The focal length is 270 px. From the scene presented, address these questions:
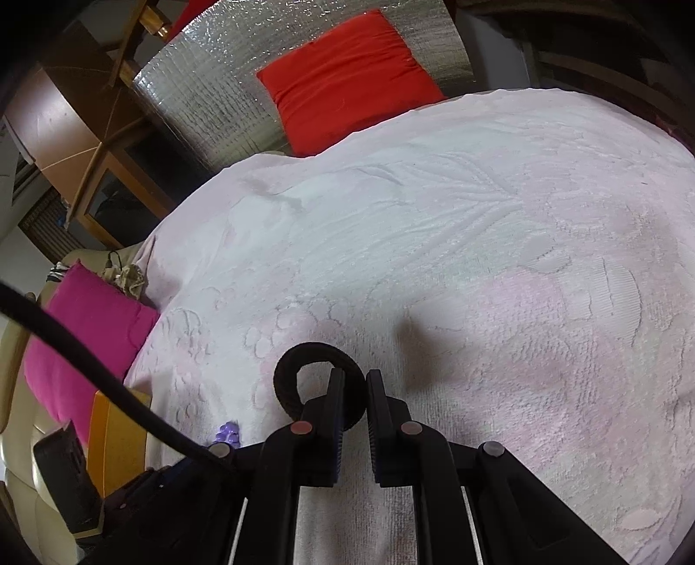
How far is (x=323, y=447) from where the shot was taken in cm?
7.2

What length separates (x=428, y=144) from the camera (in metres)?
0.277

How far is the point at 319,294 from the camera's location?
0.695ft

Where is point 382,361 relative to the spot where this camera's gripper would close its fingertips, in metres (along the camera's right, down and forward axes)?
(0.017, -0.004, 0.027)

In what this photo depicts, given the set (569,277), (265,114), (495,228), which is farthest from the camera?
(265,114)

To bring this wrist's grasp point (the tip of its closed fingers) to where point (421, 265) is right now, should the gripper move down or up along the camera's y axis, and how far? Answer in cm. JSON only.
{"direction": "up", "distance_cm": 6.4}

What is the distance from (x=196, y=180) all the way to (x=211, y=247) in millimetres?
594

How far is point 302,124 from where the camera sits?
0.534m

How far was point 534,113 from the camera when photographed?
0.228 meters

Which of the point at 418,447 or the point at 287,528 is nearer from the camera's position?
the point at 287,528

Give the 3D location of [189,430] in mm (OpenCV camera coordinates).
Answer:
(-169, 129, 218)

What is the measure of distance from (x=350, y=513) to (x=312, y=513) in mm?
27

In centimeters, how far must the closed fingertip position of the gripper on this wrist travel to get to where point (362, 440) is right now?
4.1

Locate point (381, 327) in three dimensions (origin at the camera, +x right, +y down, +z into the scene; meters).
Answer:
(0.018, 0.014, 0.167)

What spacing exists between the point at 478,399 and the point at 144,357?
511 mm

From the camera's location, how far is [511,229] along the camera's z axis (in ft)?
0.518

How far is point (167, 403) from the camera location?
0.255 metres

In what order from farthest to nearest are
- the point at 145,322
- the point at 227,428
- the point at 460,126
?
the point at 145,322
the point at 460,126
the point at 227,428

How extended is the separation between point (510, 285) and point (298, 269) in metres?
0.184

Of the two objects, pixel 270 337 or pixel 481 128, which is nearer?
pixel 270 337

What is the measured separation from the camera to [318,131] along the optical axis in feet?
1.726

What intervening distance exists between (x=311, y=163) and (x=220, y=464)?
47.8 centimetres

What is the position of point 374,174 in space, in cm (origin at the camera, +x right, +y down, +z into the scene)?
(2.6, -15.5, 28.7)

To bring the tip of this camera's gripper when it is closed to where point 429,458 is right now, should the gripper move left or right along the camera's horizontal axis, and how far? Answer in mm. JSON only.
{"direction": "right", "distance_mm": 20}

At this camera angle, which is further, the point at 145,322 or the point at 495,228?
the point at 145,322

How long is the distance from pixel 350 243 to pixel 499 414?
180 millimetres

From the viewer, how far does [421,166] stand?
0.834ft
